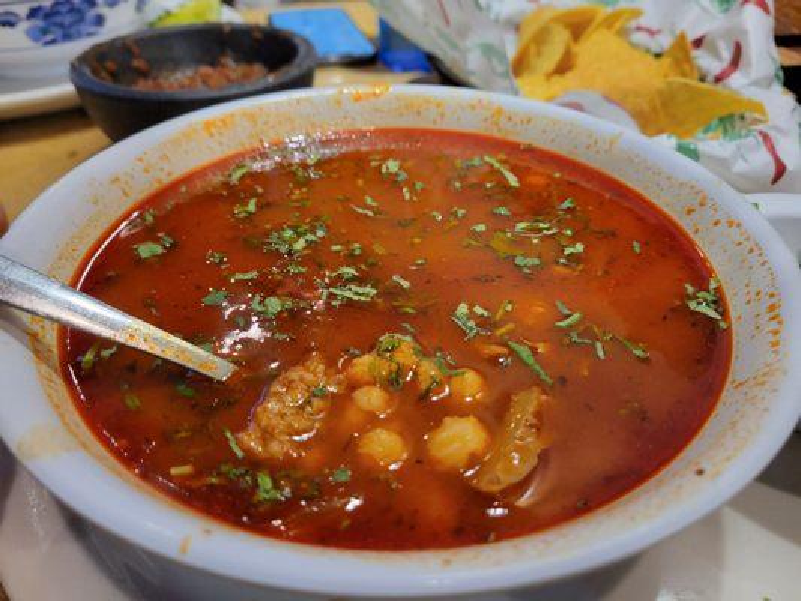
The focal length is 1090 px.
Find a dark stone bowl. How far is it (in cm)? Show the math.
Location: (178, 53)
Endpoints: (78, 89), (313, 50)
Size in pixels = √((313 − 78)² + (89 − 50)²) = 238 px
Physical size ≈ 10.7 cm
Depth = focal length × physical size ÷ size in pixels = 1090 × 10.7 ÷ 238 = 49.0 cm
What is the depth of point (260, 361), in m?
0.342
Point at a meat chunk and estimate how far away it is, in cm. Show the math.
Location: (290, 410)
Endpoints: (253, 454), (326, 368)
Size in pixels = √((326 − 253)² + (454 − 368)²) = 113 px
Physical size ≈ 3.4 cm
Depth = focal length × physical size ÷ size in pixels = 1090 × 3.4 ÷ 113 = 32.8 cm
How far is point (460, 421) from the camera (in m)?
0.322
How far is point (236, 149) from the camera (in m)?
0.429
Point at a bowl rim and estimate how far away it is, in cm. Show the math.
Location: (193, 95)
Endpoints: (69, 74), (316, 56)
Size in pixels = √((316 − 69)² + (74 − 56)²) = 248 px
Physical size ≈ 10.5 cm
Depth = focal length × physical size ÷ size in pixels = 1090 × 10.5 ÷ 248 = 46.1 cm
